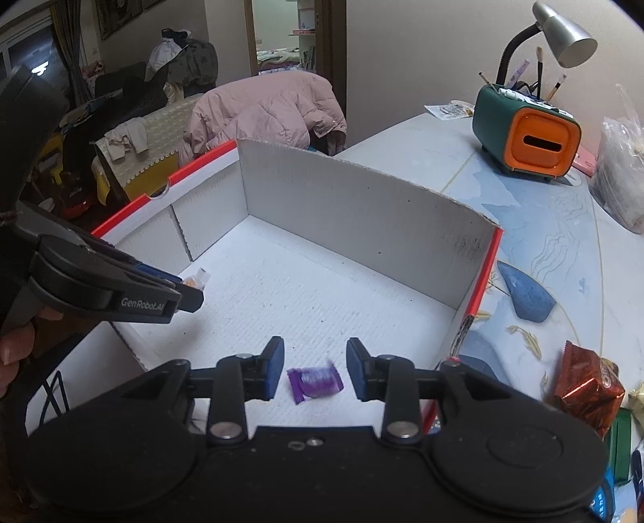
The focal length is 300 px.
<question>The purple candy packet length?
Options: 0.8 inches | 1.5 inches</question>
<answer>1.5 inches</answer>
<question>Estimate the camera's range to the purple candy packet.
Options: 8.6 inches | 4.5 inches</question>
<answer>8.6 inches</answer>
